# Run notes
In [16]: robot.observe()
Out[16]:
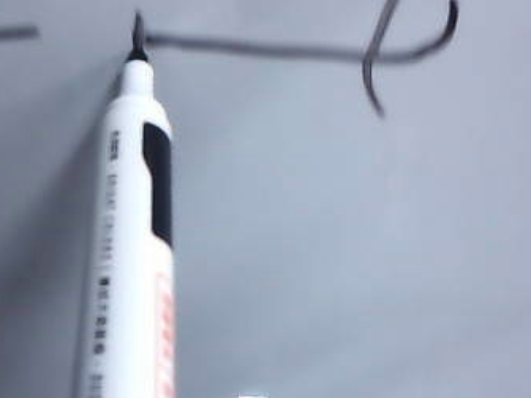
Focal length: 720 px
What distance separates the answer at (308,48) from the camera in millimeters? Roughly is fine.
154 millimetres.
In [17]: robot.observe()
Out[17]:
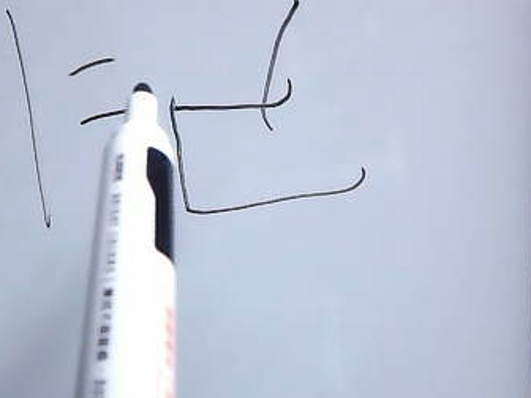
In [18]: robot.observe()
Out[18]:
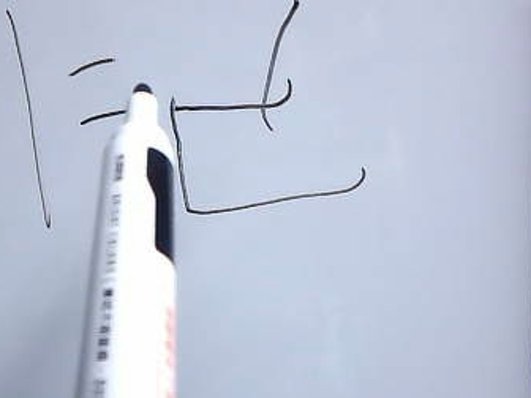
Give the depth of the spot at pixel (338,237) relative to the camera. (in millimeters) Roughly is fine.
416 millimetres.
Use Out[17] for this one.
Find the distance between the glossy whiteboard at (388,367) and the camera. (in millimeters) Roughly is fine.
447 millimetres.
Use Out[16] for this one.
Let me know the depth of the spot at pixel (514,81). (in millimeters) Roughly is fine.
151 millimetres.
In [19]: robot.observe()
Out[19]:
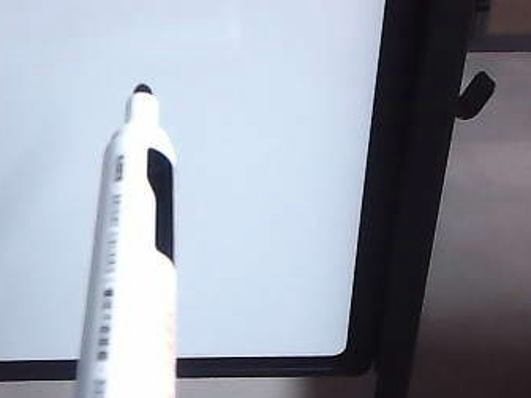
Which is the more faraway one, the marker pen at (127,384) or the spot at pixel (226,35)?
The spot at pixel (226,35).
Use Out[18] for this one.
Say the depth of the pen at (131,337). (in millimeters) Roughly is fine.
106 millimetres.
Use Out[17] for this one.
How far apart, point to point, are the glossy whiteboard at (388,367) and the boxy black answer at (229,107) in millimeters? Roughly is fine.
188 millimetres.
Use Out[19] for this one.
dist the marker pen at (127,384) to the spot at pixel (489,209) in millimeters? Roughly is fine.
2075 millimetres.
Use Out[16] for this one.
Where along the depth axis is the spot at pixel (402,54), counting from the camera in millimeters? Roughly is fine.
151 millimetres.
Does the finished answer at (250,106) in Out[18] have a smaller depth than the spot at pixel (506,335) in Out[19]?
Yes.
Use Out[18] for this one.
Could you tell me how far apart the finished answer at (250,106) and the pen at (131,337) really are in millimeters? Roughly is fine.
293 millimetres.
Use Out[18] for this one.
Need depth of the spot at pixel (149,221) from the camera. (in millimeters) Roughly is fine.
126 millimetres.
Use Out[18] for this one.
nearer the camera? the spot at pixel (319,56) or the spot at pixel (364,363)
The spot at pixel (319,56).
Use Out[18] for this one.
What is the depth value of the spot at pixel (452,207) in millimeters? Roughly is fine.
403 millimetres.
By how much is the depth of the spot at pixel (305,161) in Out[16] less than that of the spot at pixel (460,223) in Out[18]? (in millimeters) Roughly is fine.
233 millimetres.
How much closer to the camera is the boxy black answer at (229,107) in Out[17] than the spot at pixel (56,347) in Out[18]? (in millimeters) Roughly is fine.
73 millimetres.
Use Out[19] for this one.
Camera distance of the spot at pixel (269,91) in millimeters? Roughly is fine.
374 millimetres.
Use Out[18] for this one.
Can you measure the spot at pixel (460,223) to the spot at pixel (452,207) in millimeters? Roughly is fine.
11 millimetres.
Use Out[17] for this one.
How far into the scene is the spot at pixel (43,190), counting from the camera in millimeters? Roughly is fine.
419 millimetres.
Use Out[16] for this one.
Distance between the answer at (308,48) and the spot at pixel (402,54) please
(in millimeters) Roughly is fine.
19 millimetres.
